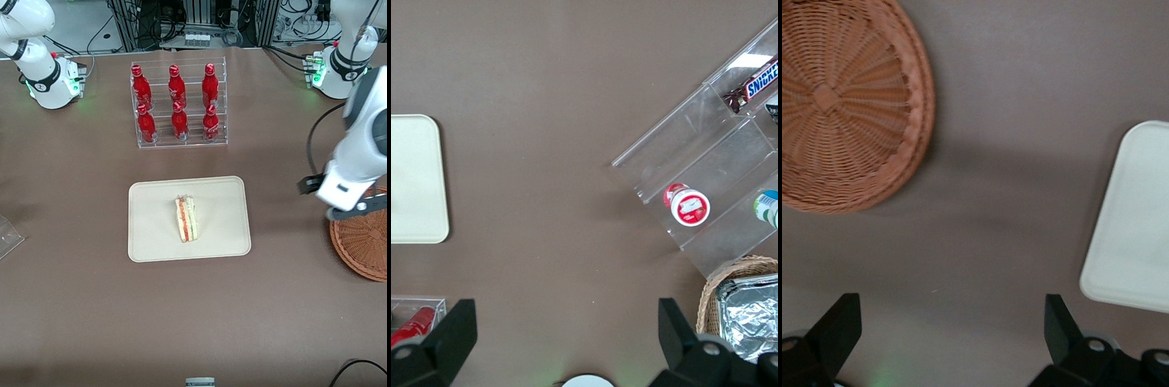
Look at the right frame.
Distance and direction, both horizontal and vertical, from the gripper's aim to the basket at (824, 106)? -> left 18.8 cm, up 13.0 cm
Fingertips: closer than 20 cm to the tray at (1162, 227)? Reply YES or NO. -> NO
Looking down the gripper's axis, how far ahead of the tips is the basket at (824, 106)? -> roughly 26.9 cm
